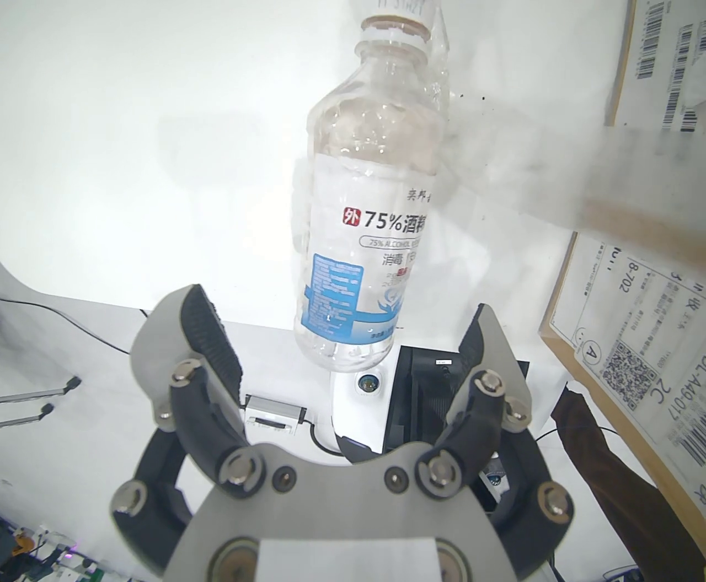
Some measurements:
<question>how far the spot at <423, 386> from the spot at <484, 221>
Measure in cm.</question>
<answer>60.0 centimeters.</answer>
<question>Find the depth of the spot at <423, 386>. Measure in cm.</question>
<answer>68.4 centimeters.</answer>
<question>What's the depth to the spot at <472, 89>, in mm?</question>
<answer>138 millimeters.</answer>
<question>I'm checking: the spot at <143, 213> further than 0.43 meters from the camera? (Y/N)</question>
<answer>N.</answer>
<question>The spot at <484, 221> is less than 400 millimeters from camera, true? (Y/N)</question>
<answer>Y.</answer>
